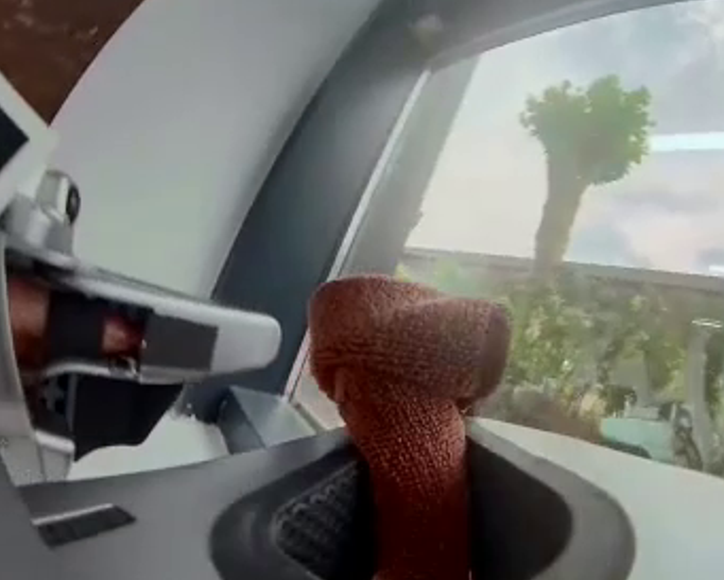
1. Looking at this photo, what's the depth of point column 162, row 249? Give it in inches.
14.4 in.
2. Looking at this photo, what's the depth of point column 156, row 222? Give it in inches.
14.0 in.
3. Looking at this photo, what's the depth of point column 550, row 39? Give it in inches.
11.8 in.
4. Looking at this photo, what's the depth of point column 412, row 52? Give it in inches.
17.3 in.
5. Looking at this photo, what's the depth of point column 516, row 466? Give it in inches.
2.7 in.
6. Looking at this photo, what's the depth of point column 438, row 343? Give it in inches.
3.3 in.
